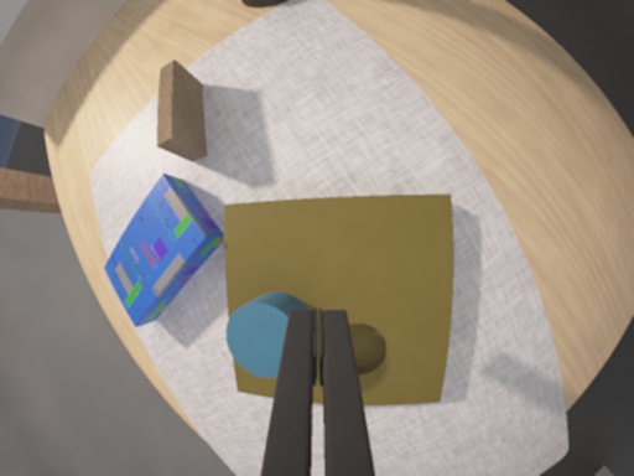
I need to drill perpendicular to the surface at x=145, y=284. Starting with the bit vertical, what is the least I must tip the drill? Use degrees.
0 deg
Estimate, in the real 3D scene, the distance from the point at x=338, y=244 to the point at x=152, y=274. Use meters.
0.154 metres
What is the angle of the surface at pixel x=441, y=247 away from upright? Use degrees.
90 deg
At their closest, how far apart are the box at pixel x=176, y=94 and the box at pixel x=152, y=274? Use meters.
0.018 metres
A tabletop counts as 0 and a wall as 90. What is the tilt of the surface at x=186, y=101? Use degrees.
90 deg
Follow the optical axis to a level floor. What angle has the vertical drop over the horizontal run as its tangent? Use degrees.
79 deg
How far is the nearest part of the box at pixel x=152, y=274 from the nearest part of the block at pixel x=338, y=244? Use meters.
0.009 metres
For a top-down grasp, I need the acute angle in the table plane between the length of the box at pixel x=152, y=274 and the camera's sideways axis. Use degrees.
43 deg
